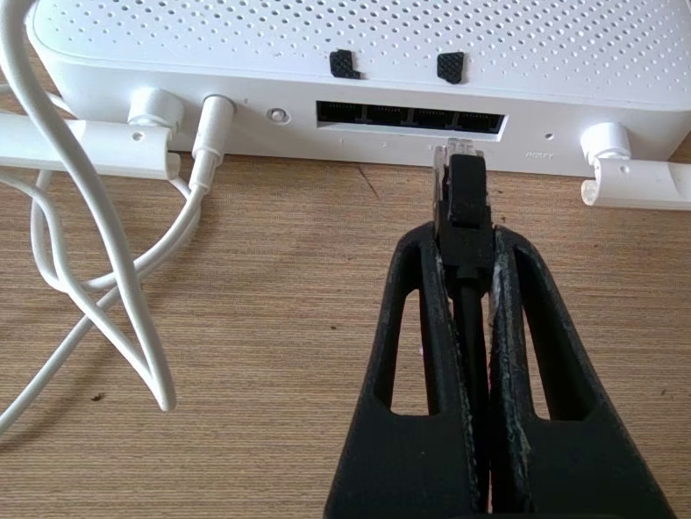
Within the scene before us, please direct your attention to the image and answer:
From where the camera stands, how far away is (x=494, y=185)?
0.581 feet

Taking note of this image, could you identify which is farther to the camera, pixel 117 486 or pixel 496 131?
pixel 496 131

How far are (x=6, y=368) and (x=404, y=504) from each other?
12.1cm

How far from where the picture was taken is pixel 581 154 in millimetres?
168

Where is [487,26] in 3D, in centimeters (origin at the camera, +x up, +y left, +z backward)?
(6.8, -4.2, -16.3)

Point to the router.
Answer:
(379,25)

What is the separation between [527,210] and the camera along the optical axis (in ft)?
0.564

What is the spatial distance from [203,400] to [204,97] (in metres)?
0.080

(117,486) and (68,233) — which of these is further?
(68,233)

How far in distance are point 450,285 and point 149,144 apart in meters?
0.089

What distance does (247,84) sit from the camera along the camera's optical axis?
157mm

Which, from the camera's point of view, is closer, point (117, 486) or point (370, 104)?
point (117, 486)

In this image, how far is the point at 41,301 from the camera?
158mm

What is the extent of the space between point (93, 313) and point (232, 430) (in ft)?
0.137

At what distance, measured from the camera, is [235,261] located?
16.4 cm

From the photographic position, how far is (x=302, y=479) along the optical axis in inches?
5.35

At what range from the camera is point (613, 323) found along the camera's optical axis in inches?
5.97

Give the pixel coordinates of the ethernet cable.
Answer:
(466, 201)

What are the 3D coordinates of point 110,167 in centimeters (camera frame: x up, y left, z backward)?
(2.3, 5.9, -15.3)
